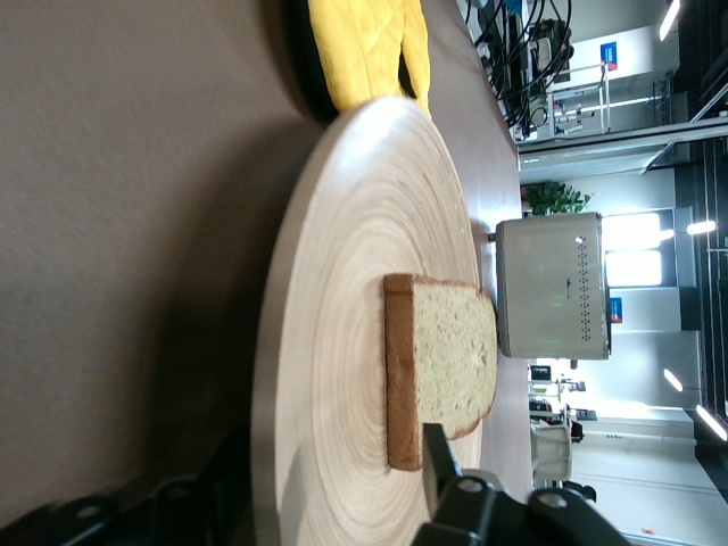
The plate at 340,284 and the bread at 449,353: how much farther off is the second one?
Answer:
The bread at 449,353 is farther by 0.10 meters.
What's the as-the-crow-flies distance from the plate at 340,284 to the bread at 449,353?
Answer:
Estimated: 0.13 meters.
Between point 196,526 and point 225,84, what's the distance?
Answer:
They're about 0.15 meters apart.
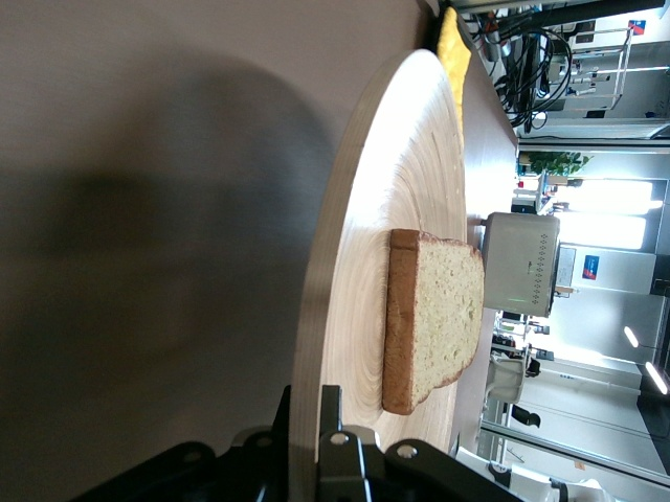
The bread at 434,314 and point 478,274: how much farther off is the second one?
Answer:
Point 478,274 is farther by 0.05 meters.
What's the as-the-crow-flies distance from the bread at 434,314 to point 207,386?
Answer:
Estimated: 0.14 meters.
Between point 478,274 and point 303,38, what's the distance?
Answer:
They're about 0.20 meters apart.
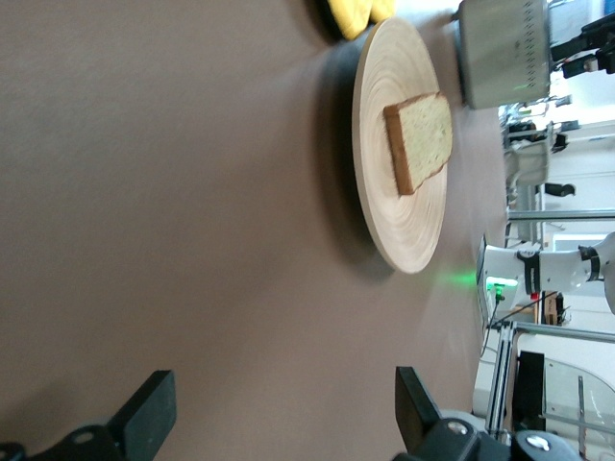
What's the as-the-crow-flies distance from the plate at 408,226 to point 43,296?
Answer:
Estimated: 0.42 meters.
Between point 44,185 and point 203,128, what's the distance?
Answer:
They're about 0.10 meters apart.
